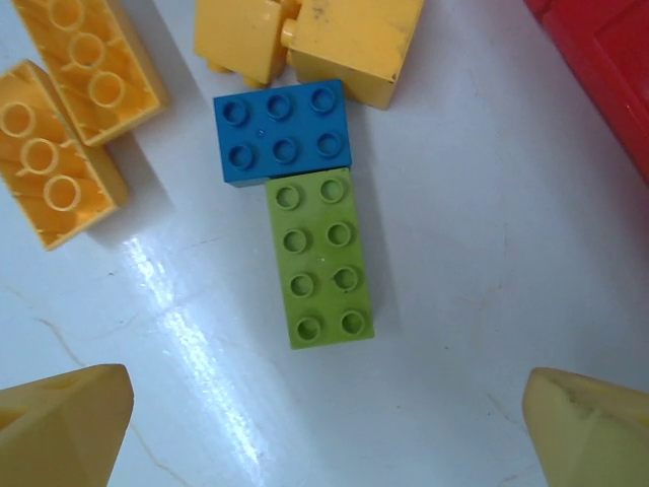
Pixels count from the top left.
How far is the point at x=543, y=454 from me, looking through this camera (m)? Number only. 0.087
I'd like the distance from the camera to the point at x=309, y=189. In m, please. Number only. 0.147
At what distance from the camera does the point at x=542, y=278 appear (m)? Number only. 0.163
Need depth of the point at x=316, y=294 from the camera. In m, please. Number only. 0.147
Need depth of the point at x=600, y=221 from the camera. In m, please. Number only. 0.162
